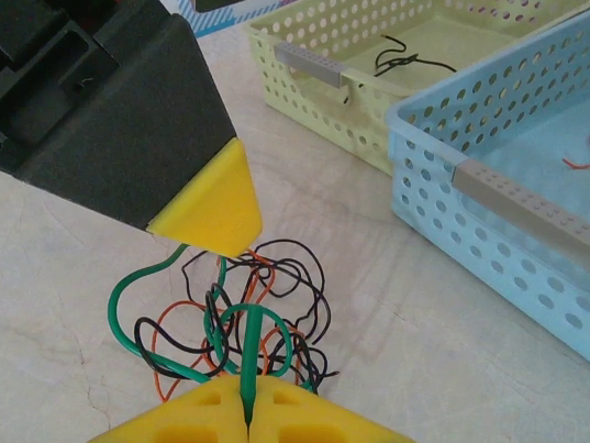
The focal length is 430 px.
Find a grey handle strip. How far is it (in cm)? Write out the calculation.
Position in the image: (556, 226)
Opposite edges: (522, 229), (542, 197)
Apparent span = sqrt((542 - 522)^2 + (229 - 197)^2) = 38 px
Actual span ≈ 1.6 cm
Depth = focal length * actual span / apparent span = 430 * 1.6 / 38 = 18.1 cm
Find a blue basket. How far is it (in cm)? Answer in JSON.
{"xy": [480, 143], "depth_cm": 33.0}
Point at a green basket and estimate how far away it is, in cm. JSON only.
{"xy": [343, 25], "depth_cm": 46.5}
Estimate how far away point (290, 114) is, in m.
0.424
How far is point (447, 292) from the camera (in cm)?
26.5
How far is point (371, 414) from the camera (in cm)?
22.3
